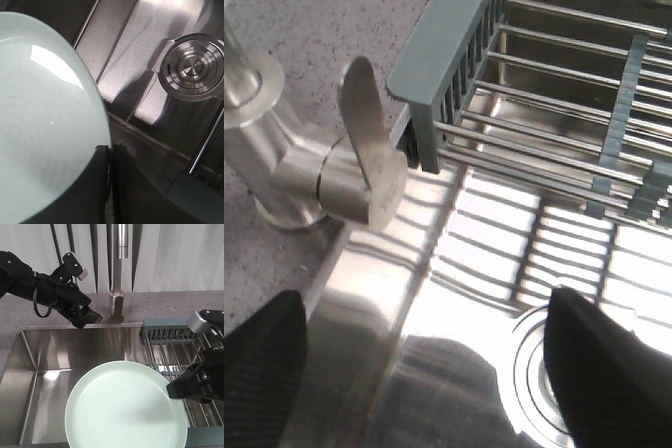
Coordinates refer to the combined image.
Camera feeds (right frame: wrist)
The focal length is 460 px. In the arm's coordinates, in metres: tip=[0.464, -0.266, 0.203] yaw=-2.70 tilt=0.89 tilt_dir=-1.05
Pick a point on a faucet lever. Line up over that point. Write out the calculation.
Faucet lever: pixel (369, 155)
Spot straight below the gripper: (450, 417)
Error right in the picture ≈ -0.028 m
Error up in the picture ≈ 0.083 m
Picture right, in the arm's axes = (cos(yaw), sin(yaw)) = (cos(-2.70), sin(-2.70)) = (-0.904, -0.427)
Picture up, in the arm's axes = (-sin(yaw), cos(yaw)) = (0.427, -0.904)
Move = error right · picture right + error up · picture up = -0.028 · (-0.904, -0.427) + 0.083 · (0.427, -0.904) = (0.061, -0.063) m
Goal = tip + move = (0.464, -0.266) + (0.061, -0.063) = (0.525, -0.329) m
Distance to move = √(0.061² + (-0.063)²) = 0.088 m
Lined up before moving (within 0.02 m)? 0.088 ≥ 0.02, so no
